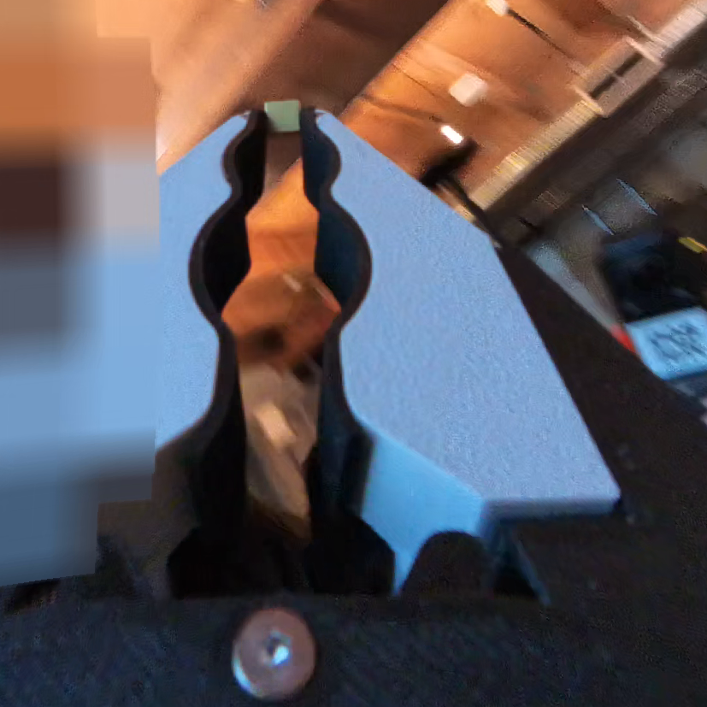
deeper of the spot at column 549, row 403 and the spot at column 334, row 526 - the spot at column 334, row 526
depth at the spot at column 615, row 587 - 0.067 metres
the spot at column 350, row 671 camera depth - 0.057 metres
